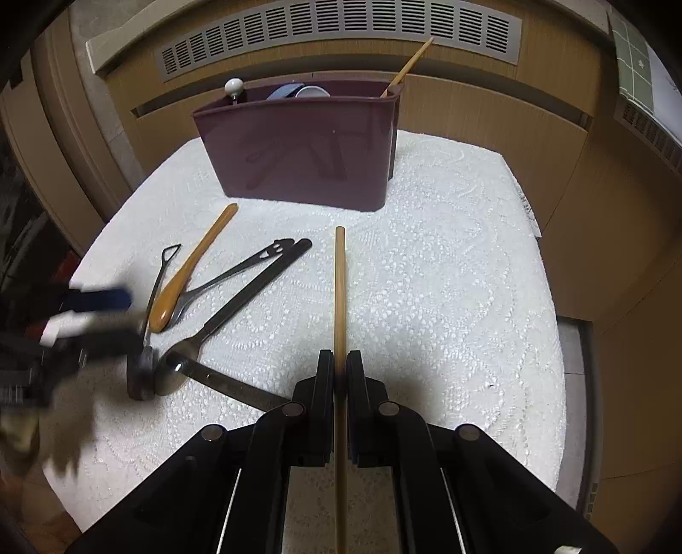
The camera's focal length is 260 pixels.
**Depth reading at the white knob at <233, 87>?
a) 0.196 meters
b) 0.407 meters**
a) 0.196 meters

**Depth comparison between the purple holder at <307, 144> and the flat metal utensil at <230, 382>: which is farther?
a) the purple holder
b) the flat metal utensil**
a) the purple holder

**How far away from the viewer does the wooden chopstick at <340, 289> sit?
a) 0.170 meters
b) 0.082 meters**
a) 0.170 meters

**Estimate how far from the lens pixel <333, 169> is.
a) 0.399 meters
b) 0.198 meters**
b) 0.198 meters

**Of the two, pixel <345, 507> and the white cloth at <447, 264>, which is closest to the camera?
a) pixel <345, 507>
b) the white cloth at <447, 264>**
a) pixel <345, 507>

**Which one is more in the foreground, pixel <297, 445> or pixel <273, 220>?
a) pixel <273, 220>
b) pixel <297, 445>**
b) pixel <297, 445>

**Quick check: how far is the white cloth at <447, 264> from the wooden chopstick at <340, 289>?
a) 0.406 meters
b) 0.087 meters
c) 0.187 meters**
b) 0.087 meters

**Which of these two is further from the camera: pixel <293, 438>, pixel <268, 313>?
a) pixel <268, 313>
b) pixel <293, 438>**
a) pixel <268, 313>

